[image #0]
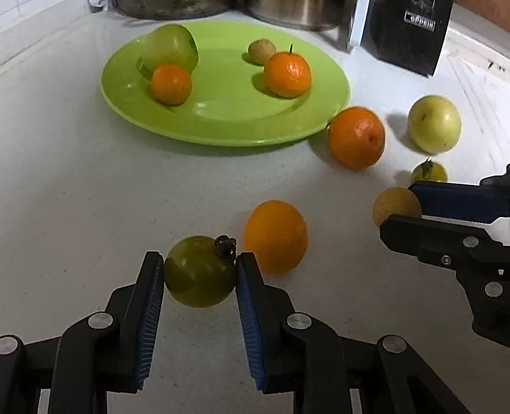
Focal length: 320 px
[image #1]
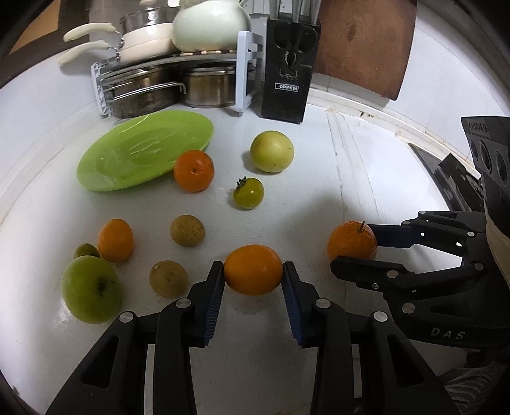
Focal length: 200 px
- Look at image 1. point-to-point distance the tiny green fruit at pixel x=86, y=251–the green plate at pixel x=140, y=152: 178mm
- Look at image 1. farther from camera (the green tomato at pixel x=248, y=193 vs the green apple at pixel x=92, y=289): The green tomato
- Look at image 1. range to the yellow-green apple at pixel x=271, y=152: 198mm
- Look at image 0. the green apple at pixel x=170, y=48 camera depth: 232mm
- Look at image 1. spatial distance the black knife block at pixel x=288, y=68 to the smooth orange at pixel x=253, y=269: 334mm
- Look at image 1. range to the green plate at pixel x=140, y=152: 244mm
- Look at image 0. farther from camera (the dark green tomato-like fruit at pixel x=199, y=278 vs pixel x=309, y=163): Pixel x=309, y=163
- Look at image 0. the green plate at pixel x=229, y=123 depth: 225mm
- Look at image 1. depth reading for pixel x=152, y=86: 309mm
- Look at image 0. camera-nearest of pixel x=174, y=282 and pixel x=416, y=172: Pixel x=174, y=282
